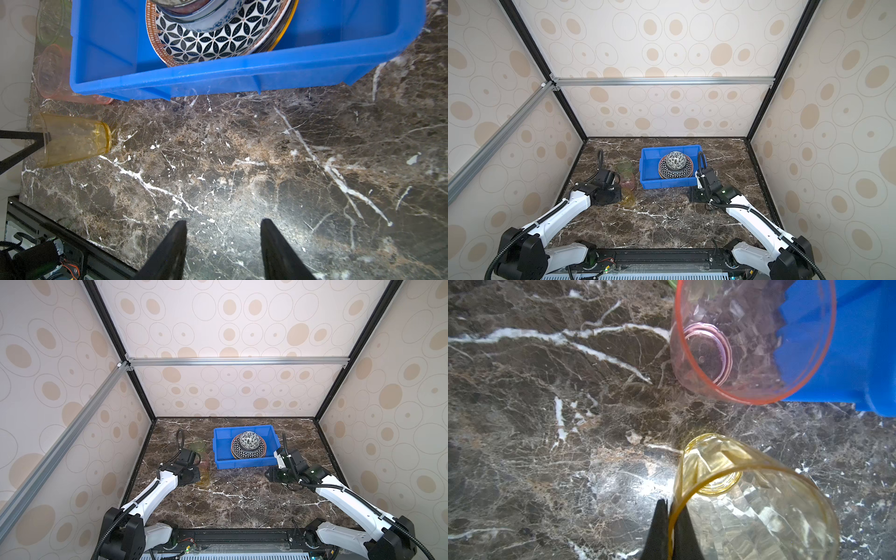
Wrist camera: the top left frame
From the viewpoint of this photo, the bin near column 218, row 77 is 14.7 cm away.
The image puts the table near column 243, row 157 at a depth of 22.8 cm.
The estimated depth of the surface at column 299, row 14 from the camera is 20.1 cm.
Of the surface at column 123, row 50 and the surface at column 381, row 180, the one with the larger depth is the surface at column 123, row 50.
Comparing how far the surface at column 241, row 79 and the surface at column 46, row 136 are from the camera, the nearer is the surface at column 241, row 79.
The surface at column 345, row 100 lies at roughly 18.5 cm from the camera.
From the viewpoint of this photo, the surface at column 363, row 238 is 17.5 cm away.
